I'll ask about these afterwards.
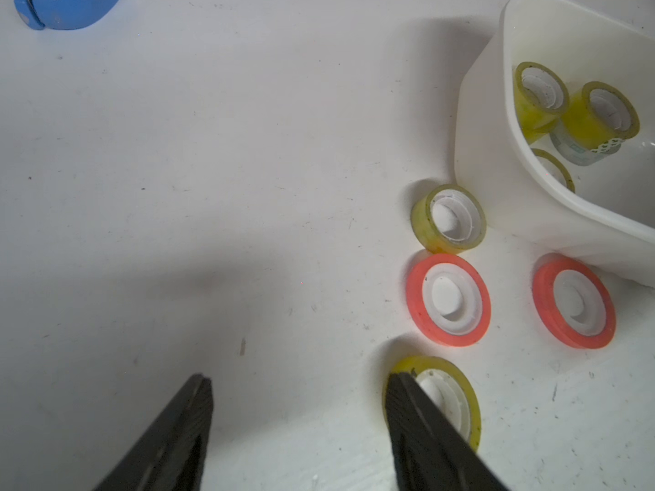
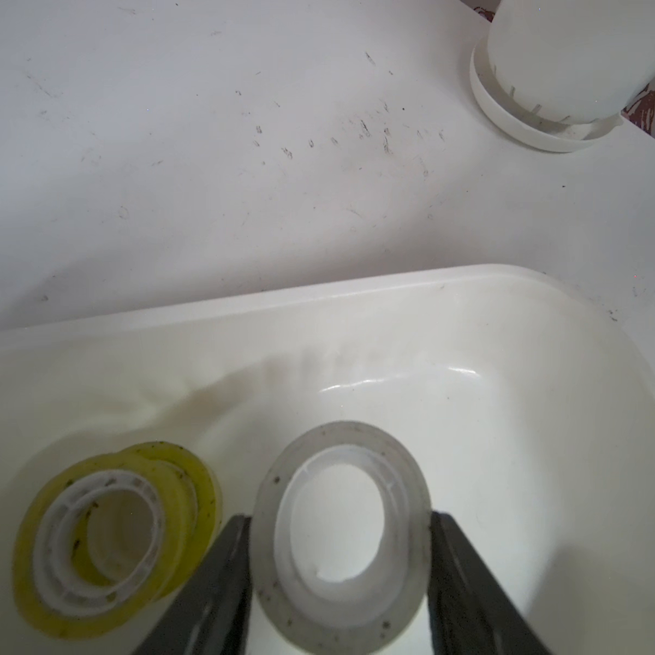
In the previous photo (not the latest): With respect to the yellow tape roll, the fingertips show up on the left side of the frame.
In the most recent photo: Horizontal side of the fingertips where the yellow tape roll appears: left
